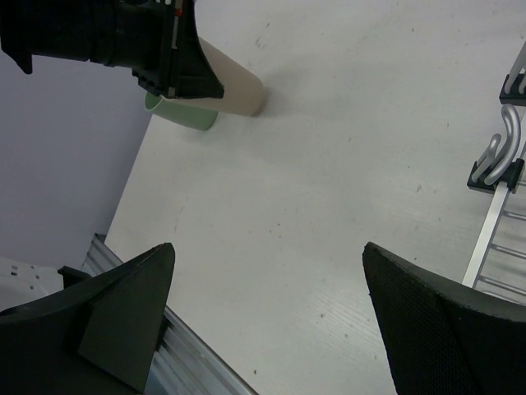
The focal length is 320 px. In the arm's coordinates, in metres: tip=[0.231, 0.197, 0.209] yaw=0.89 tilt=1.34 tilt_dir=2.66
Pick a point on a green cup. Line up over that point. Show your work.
Green cup: pixel (185, 115)
Spot straight below the gripper: (413, 285)
Offset right in the picture: about -0.292 m
Offset up in the picture: about 0.291 m
Picture right, in the arm's axes = (cos(yaw), sin(yaw)) = (cos(0.89), sin(0.89)) = (0.629, 0.777)
Picture up, in the arm's axes = (-sin(yaw), cos(yaw)) = (-0.777, 0.629)
Move = offset right * picture right + offset up * picture up = -0.292 * (0.629, 0.777) + 0.291 * (-0.777, 0.629) = (-0.410, -0.044) m
Target = tip + move = (0.231, 0.197) + (-0.410, -0.044) = (-0.179, 0.153) m
Distance to move = sqrt((-0.410)^2 + (-0.044)^2) = 0.412 m
Lined up to begin with (within 0.02 m)? 0.412 >= 0.02, so no
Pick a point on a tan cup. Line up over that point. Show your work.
Tan cup: pixel (237, 81)
Spot straight below the gripper: (413, 285)
Offset right in the picture: about -0.155 m
Offset up in the picture: about 0.269 m
Picture right, in the arm's axes = (cos(yaw), sin(yaw)) = (cos(0.89), sin(0.89)) = (0.629, 0.777)
Picture up, in the arm's axes = (-sin(yaw), cos(yaw)) = (-0.777, 0.629)
Move = offset right * picture right + offset up * picture up = -0.155 * (0.629, 0.777) + 0.269 * (-0.777, 0.629) = (-0.307, 0.049) m
Target = tip + move = (0.231, 0.197) + (-0.307, 0.049) = (-0.076, 0.246) m
Distance to move = sqrt((-0.307)^2 + 0.049^2) = 0.311 m
Lined up to begin with (within 0.02 m)? 0.311 >= 0.02, so no
